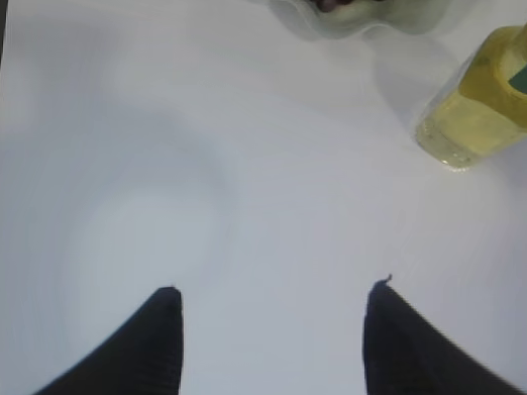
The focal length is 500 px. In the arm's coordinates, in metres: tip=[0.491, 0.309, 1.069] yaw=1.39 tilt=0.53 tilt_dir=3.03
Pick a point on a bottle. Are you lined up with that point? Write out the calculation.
Bottle: pixel (511, 87)
Where the gripper would land: (280, 286)
Offset right in the picture ≈ 0.132 m
Offset up in the picture ≈ 0.119 m
Picture right, in the arm's axes = (cos(yaw), sin(yaw)) = (cos(1.39), sin(1.39)) = (0.180, 0.984)
Picture up, in the arm's axes = (-sin(yaw), cos(yaw)) = (-0.984, 0.180)
Move = offset right × picture right + offset up × picture up = 0.132 × (0.180, 0.984) + 0.119 × (-0.984, 0.180) = (-0.093, 0.151) m
New position = tip + move = (0.491, 0.309) + (-0.093, 0.151) = (0.398, 0.460) m
Length of the move = √((-0.093)² + 0.151²) = 0.177 m
Lined up (within 0.02 m)? 0.177 ≥ 0.02, so no
